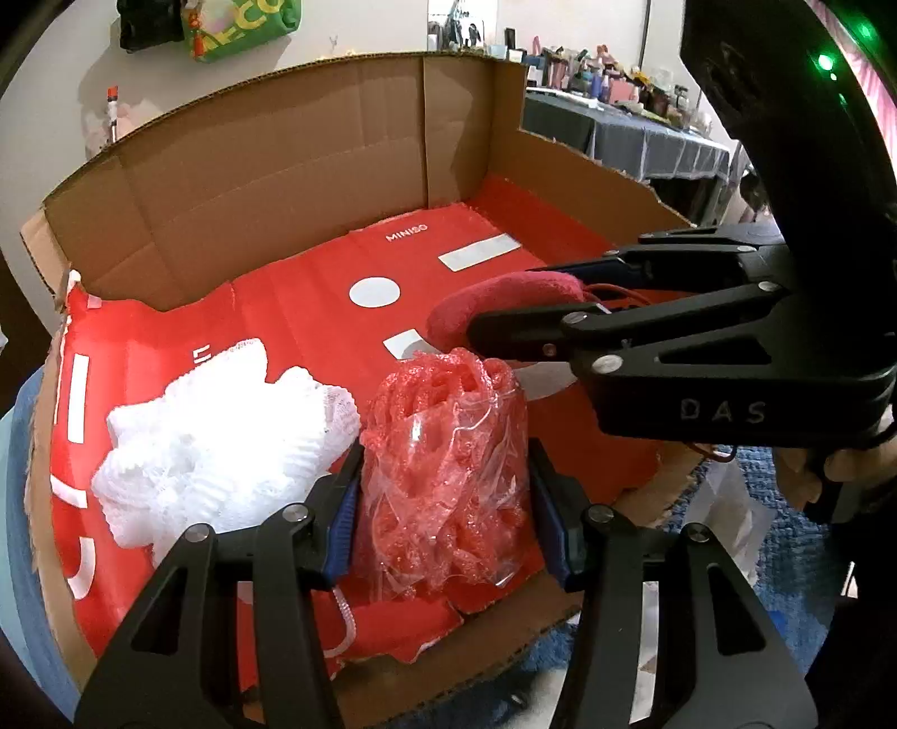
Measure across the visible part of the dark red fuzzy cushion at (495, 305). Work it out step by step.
Actual size: about 6.5 cm
Endpoints: (425, 334), (572, 275)
Size in pixels = sqrt((572 - 425)^2 + (334 - 275)^2) = 158 px
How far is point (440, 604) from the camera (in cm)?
9.8
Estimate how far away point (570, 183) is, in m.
0.218
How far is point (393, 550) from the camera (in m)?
0.063
